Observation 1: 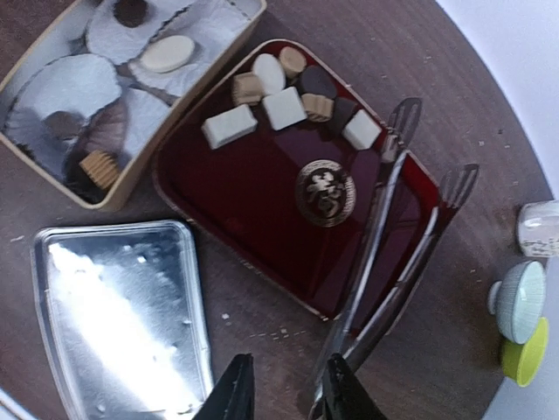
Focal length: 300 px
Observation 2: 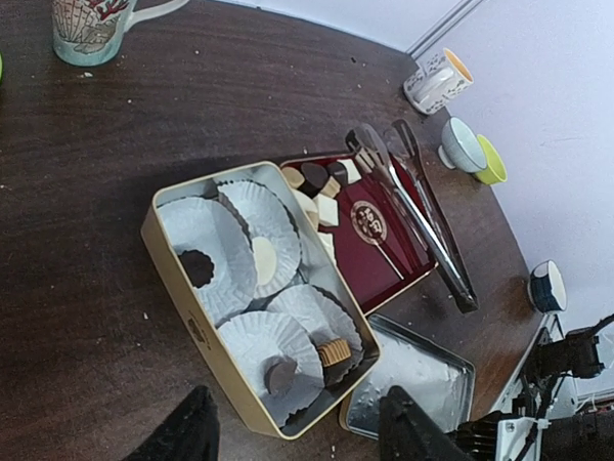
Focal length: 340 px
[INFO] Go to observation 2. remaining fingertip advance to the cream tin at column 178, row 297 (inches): 4.9
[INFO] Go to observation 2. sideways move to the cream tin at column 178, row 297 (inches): left by 3.3
